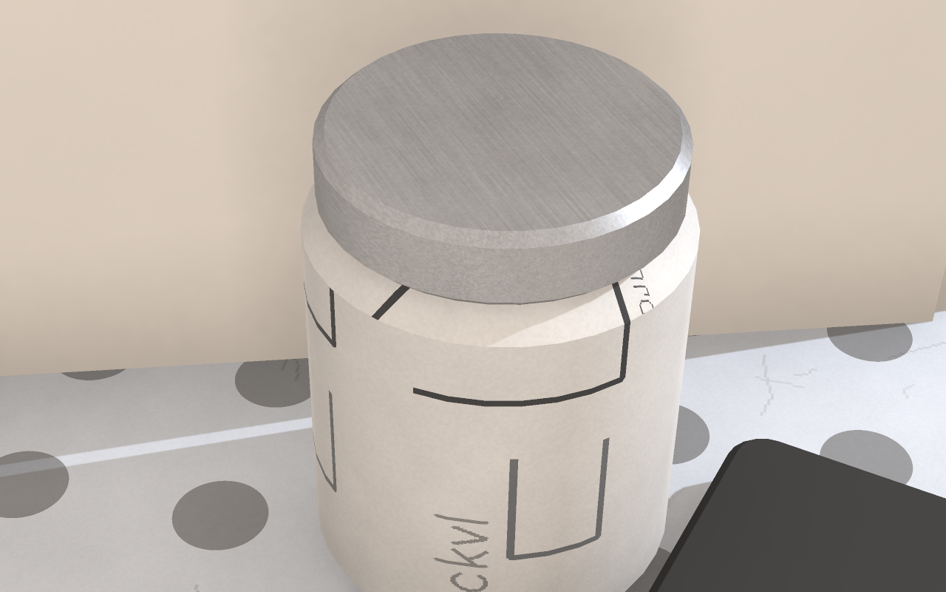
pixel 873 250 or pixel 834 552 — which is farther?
pixel 873 250

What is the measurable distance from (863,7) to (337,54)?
0.354ft

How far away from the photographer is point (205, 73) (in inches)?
13.74

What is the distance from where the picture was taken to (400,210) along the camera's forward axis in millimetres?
279

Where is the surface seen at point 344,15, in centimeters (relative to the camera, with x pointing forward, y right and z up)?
(34.4, -2.5, 5.5)

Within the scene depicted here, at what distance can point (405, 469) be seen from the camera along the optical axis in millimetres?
307

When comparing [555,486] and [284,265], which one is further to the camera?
[284,265]

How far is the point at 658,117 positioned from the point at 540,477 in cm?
6.6

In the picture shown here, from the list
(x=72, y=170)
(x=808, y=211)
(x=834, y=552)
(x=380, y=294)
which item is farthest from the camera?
(x=808, y=211)

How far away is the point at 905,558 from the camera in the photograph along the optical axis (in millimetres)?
337

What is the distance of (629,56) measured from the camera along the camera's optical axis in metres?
0.357

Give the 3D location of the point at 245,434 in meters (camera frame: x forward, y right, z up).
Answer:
(0.379, -0.049, -0.030)

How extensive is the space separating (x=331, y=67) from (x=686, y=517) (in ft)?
0.386

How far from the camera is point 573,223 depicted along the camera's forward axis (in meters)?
0.277

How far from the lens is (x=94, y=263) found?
1.232 feet

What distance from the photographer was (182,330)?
0.390 m

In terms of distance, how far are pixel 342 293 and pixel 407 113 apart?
3.4 cm

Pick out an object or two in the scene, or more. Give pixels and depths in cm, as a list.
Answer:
- jar [497, 316]: 28.5 cm
